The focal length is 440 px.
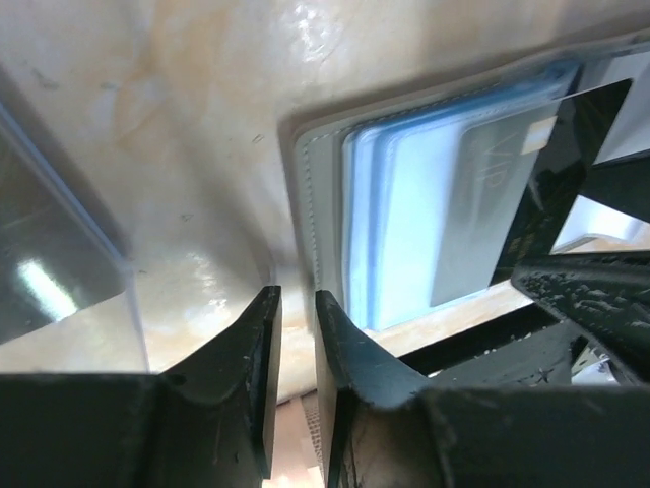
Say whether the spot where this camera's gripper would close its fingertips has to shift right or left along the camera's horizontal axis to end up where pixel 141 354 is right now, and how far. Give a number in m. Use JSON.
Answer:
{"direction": "left", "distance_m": 0.053}

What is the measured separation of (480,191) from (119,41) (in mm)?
107

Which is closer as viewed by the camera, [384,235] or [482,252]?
[384,235]

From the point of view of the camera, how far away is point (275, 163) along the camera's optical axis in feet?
0.376

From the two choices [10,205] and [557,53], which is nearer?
[10,205]

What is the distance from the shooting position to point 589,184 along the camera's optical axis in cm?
16.2

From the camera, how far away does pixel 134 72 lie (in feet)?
0.280

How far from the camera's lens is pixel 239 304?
150 mm

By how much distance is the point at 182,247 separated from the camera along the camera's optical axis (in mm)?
122

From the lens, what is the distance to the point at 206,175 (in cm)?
10.9

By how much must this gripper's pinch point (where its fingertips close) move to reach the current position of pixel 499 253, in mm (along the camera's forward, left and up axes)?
(18, -75, 16)

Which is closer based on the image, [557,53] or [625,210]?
[557,53]

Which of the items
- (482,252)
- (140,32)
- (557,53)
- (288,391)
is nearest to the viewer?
(140,32)

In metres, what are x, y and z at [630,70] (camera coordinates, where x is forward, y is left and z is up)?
(0.133, -0.089, 0.051)

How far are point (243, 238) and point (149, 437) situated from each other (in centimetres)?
9.9

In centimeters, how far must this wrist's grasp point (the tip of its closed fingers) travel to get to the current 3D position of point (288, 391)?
8.1

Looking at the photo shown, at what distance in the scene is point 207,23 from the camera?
0.085 metres

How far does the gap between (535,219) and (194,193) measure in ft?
0.389

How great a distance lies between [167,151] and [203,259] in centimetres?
3.9

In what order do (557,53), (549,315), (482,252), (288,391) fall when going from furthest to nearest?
(549,315)
(288,391)
(482,252)
(557,53)

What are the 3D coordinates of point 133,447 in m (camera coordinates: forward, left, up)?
(0.030, 0.013, -0.014)

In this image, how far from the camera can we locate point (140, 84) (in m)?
0.087

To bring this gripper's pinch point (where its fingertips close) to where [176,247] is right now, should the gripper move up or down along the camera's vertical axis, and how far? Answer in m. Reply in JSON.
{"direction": "up", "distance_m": 0.018}

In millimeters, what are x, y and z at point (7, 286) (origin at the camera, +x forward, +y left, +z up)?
(102, 78, -10)

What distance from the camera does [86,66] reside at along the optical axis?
8.1 cm

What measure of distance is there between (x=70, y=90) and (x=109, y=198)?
1.09 inches

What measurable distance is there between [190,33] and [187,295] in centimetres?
8.0
